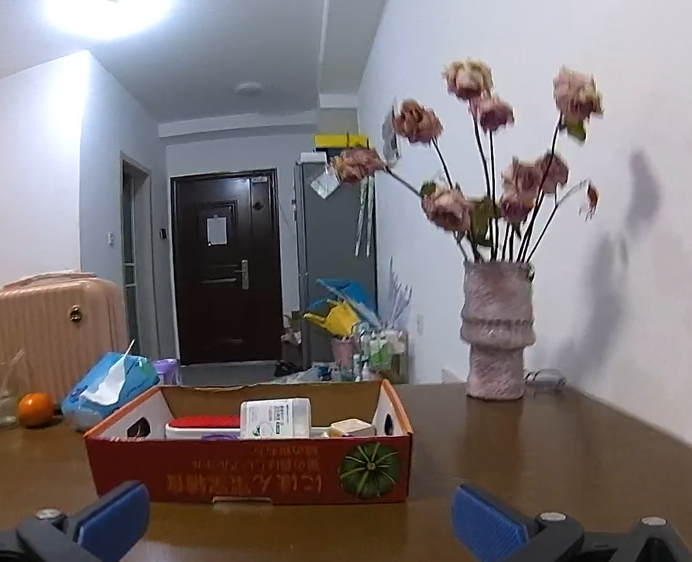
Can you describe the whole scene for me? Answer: A brown table fills the foreground, with an open red box of small items, a pack of tissues, a round orange fruit and a textured vase of wilted pink flowers on it. A pink suitcase stands at the left, and beyond the table the room leads to a dark closed door with a paper stuck on it. Two blue-padded gripper fingers reach in from the bottom edge.
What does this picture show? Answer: It shows an indoor room with a brown table holding an open cardboard box, a vase of faded flowers and a few other items, with a dark door in the background.
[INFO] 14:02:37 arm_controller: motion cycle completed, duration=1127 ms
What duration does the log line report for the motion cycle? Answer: The log line reports a duration of 1127 ms.
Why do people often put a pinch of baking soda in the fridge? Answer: An open container of baking soda in the fridge helps absorb unpleasant smells.
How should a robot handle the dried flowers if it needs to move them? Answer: Move them slowly by gripping the vase rather than the blooms, since dried petals break off easily.
Could you work out the distance between the small orange fruit @ 34,409 and the red-and-white case @ 204,424? Answer: The real-world distance between the small orange fruit @ 34,409 and the red-and-white case @ 204,424 is approximately 0.331 metres.
